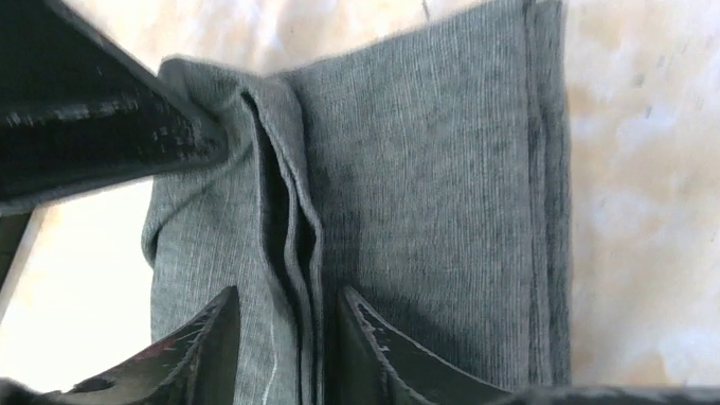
Operator: What is the depth gap between the gripper fingertips and the cloth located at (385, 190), along the approach direction only? (in inches)
Robot: 0.7 inches
Operator: To center the gripper on the cloth, go left or right?
1) right
2) left
Robot: 1
